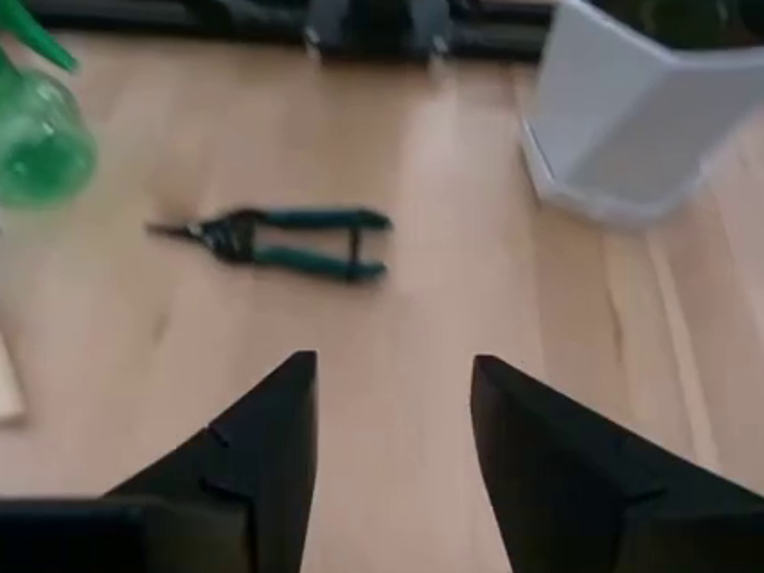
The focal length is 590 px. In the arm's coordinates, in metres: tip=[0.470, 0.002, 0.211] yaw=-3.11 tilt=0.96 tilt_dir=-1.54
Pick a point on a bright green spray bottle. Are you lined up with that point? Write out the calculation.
Bright green spray bottle: at (18, 139)
Going straight down, the gripper lands at: (363, 568)
Offset right in the picture ≈ -0.227 m
Offset up in the picture ≈ 0.248 m
Picture right, in the arm's axes = (cos(yaw), sin(yaw)) = (cos(-3.11), sin(-3.11)) = (-1.000, -0.032)
Picture up, in the arm's axes = (-sin(yaw), cos(yaw)) = (0.032, -1.000)
Move = offset right × picture right + offset up × picture up = -0.227 × (-1.000, -0.032) + 0.248 × (0.032, -1.000) = (0.235, -0.241) m
Target = tip + move = (0.470, 0.002) + (0.235, -0.241) = (0.705, -0.239) m
Distance to move = √(0.235² + (-0.241)²) = 0.337 m
Lined up (within 0.02 m)? 0.337 ≥ 0.02, so no
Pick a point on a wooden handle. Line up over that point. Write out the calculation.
Wooden handle: at (8, 401)
Going straight down, the gripper lands at: (363, 568)
Offset right in the picture ≈ -0.202 m
Offset up in the picture ≈ 0.083 m
Picture right, in the arm's axes = (cos(yaw), sin(yaw)) = (cos(-3.11), sin(-3.11)) = (-1.000, -0.032)
Picture up, in the arm's axes = (-sin(yaw), cos(yaw)) = (0.032, -1.000)
Move = offset right × picture right + offset up × picture up = -0.202 × (-1.000, -0.032) + 0.083 × (0.032, -1.000) = (0.205, -0.077) m
Target = tip + move = (0.470, 0.002) + (0.205, -0.077) = (0.675, -0.075) m
Distance to move = √(0.205² + (-0.077)²) = 0.219 m
Lined up to begin with (within 0.02 m)? 0.219 ≥ 0.02, so no
